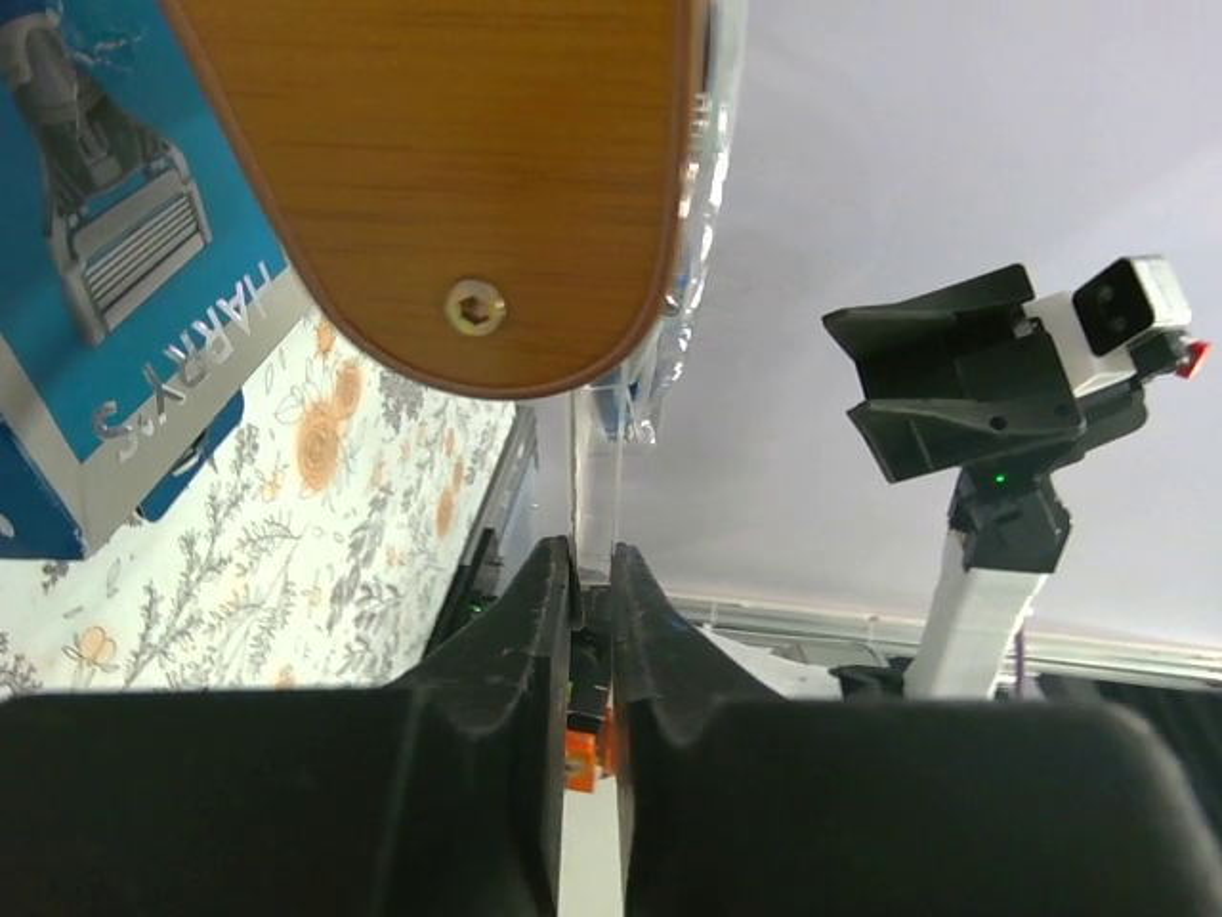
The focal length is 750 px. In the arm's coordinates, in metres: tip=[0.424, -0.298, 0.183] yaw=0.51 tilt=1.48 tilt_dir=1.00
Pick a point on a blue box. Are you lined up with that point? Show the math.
Blue box: pixel (149, 291)
Going straight down, the gripper lands at: (136, 530)
Gap right in the image ~ 0.024 m
Gap up in the image ~ 0.046 m
Image right, in the arm's axes = (cos(yaw), sin(yaw)) = (cos(0.51), sin(0.51)) = (0.873, 0.488)
Image up, in the arm's axes = (-sin(yaw), cos(yaw)) = (-0.488, 0.873)
Move = gap right * image right + gap up * image up = 0.024 * (0.873, 0.488) + 0.046 * (-0.488, 0.873) = (-0.001, 0.052) m
New position = tip + move = (0.424, -0.298) + (-0.001, 0.052) = (0.423, -0.246) m
Distance to move = sqrt((-0.001)**2 + 0.052**2) = 0.052 m
Lined up (within 0.02 m)? 0.052 >= 0.02, so no
